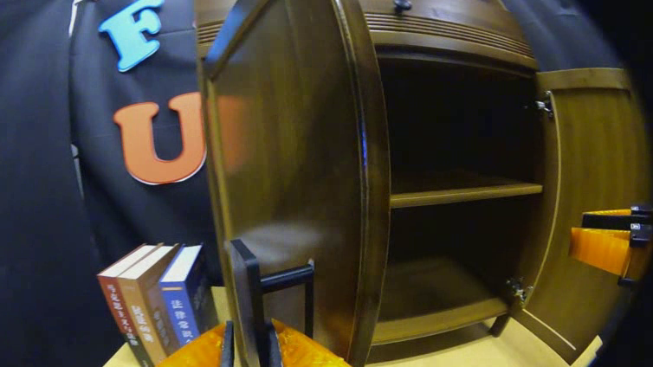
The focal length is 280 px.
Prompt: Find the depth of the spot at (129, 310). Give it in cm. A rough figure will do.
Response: Looks like 30 centimeters.

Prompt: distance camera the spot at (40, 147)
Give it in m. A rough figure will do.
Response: It's roughly 0.42 meters from the lens.

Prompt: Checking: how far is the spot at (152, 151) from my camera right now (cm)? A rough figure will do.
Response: 64 centimeters from the camera.

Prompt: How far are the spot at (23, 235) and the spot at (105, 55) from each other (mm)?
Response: ~651 millimeters

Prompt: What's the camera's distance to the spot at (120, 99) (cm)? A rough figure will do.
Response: Approximately 60 centimeters.

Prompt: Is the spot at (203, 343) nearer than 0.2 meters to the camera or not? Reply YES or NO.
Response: YES

